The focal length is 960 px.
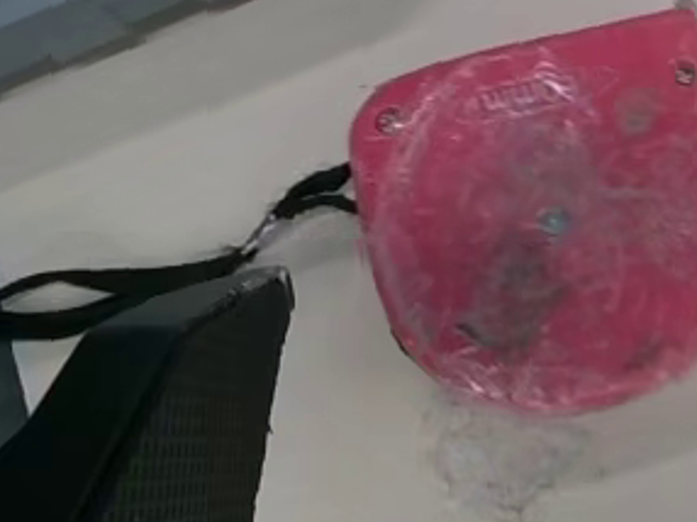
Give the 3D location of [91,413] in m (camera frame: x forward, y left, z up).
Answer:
(0.071, 0.017, -0.010)

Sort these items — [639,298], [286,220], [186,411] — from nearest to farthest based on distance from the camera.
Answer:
[186,411], [639,298], [286,220]

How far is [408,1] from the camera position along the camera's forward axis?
163mm

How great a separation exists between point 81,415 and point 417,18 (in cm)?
10.9

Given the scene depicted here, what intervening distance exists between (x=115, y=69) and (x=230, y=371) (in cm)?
9.6

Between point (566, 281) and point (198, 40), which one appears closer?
point (566, 281)

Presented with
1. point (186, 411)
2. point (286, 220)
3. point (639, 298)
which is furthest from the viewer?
point (286, 220)

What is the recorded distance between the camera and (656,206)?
13.4 centimetres

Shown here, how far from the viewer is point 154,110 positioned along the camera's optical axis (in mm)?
165

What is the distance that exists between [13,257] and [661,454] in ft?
0.347

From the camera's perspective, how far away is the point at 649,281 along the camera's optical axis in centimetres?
13.3

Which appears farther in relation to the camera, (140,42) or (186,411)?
(140,42)

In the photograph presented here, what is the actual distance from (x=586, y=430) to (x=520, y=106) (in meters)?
0.050

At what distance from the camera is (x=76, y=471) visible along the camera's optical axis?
6.7 centimetres

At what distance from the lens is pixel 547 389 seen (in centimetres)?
13.3

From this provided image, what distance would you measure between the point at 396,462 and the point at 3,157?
81 mm

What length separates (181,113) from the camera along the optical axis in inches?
6.45

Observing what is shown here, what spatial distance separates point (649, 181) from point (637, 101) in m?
0.013

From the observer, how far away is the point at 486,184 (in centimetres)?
14.0

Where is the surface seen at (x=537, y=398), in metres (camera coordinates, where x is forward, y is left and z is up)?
(0.134, -0.026, -0.019)

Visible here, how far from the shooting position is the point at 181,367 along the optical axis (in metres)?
0.077

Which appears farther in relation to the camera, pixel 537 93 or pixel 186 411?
pixel 537 93

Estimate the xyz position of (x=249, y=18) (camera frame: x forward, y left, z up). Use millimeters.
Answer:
(168, 17, 42)
